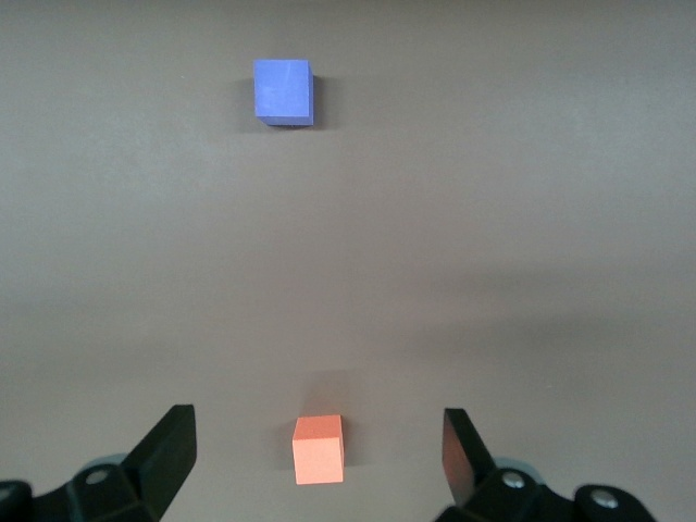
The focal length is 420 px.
the purple block at [283, 90] physical width (millimetres): 64
the orange block at [320, 449] width (millimetres): 65
the orange block at [320, 449] depth (from camera) (millimetres): 535
the purple block at [283, 90] depth from viewpoint (millimetres): 459
